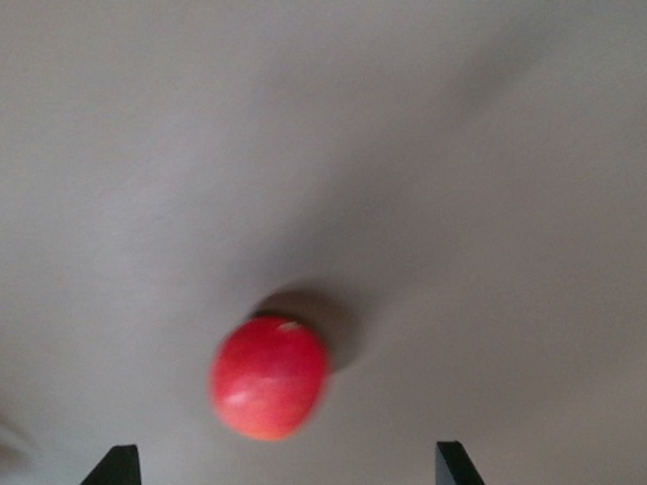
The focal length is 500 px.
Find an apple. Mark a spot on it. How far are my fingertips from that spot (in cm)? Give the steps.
Where the fingertips would meet: pixel (288, 451), depth ≈ 16.4 cm
Apple: pixel (268, 379), depth ≈ 29.1 cm
Forward = object depth − fingertip depth = 29.1 − 16.4 = 12.7 cm
Right of the fingertips ≈ -2.0 cm
Down from the fingertips ≈ 0.4 cm
Distance = √(forward² + right² + down²) = √(12.7² + (-2.0)² + 0.4²) = 12.9 cm
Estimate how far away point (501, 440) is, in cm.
36.3
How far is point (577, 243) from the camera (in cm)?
27.7
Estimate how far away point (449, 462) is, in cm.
13.3
